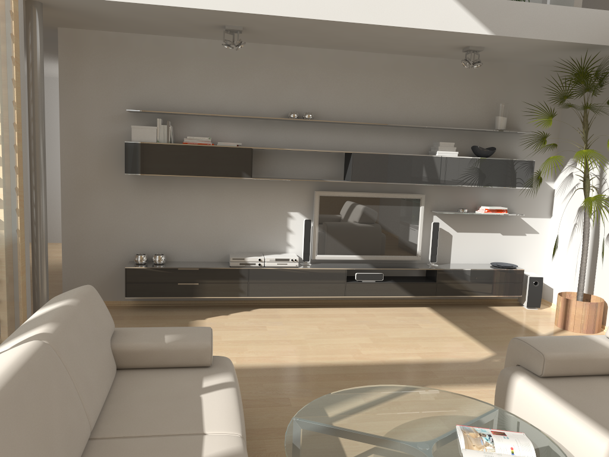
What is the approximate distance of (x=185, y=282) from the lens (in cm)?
521

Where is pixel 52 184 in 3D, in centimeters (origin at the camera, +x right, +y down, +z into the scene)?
(-417, -72, 871)

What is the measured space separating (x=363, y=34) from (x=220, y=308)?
301cm

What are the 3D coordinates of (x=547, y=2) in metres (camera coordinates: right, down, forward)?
(2.15, -2.00, 4.67)

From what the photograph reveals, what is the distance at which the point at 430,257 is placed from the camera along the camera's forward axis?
5.81 meters

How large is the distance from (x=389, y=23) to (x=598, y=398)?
126 inches

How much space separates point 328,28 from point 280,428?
3.30m

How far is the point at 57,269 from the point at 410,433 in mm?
5851

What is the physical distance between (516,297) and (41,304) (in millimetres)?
5025

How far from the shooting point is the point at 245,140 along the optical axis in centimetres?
542

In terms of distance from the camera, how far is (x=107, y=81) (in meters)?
5.12

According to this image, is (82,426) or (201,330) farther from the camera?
(201,330)

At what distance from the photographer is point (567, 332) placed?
5.13 metres

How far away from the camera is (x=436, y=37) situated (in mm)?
4760

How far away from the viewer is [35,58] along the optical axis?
4.16 metres

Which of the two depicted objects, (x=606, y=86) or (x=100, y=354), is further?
(x=606, y=86)

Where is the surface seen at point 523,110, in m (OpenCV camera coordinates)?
(2.45, -1.31, 5.90)

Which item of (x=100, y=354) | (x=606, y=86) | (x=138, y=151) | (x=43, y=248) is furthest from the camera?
(x=606, y=86)

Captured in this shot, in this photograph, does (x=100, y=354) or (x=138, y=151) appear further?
(x=138, y=151)

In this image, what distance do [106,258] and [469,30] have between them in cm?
405

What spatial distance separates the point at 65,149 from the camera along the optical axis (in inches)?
202

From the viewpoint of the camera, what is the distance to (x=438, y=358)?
14.1 feet

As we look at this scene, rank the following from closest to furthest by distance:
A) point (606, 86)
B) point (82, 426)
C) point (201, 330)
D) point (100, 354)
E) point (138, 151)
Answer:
point (82, 426) < point (100, 354) < point (201, 330) < point (138, 151) < point (606, 86)
